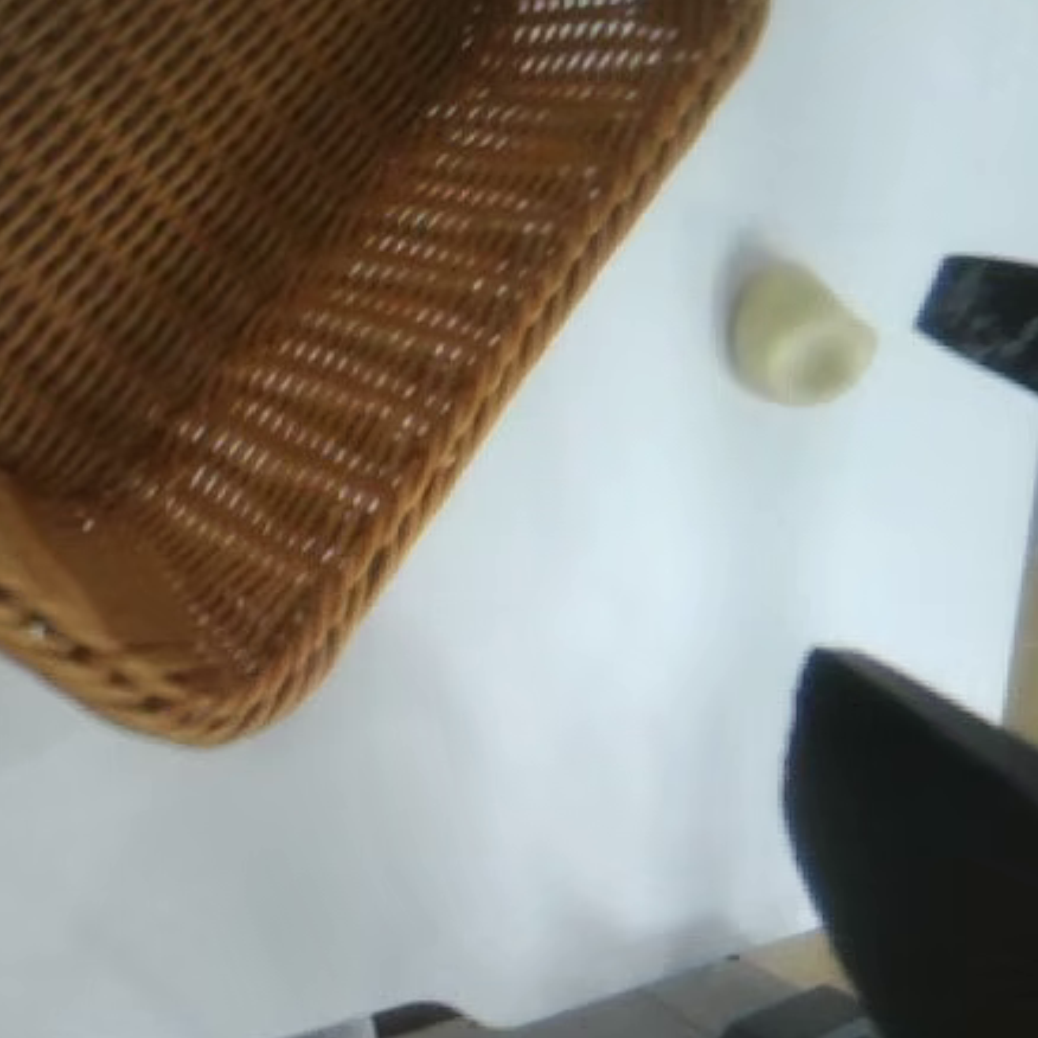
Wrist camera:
Q1. Judging by depth from the camera, is the pastry closer or farther than the basket at (385, 541)?
A1. Farther

Q2. For the basket at (385, 541) to end up at the pastry, does it shift right or left?
A2. Right

Q3. Does the pastry measure more than 100 mm in width?
A3. Nope

Q4. quick one: in the image, would the basket at (385, 541) go down or up to get to the pastry?
A4. Up

